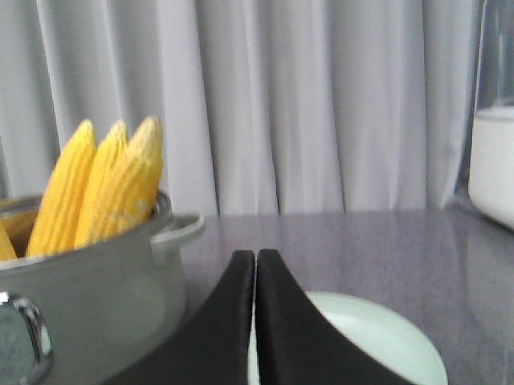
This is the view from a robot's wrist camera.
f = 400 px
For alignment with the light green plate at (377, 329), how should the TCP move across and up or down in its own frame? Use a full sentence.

The alignment correction needed for the light green plate at (377, 329) in the gripper frame is 11.2 cm to the right and 19.0 cm down.

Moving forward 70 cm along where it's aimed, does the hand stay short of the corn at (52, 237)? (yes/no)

no

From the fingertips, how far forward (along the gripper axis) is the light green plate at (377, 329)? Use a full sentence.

Along the gripper's pointing direction, the light green plate at (377, 329) lies ahead of the fingertips by 19.0 cm.

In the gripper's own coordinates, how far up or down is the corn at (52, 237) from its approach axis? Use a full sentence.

The up/down offset of the corn at (52, 237) from the tool axis, in the end effector's frame, is 13.6 cm down.

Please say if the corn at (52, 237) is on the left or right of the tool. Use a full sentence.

In the photo, the corn at (52, 237) is found to the left of the gripper.

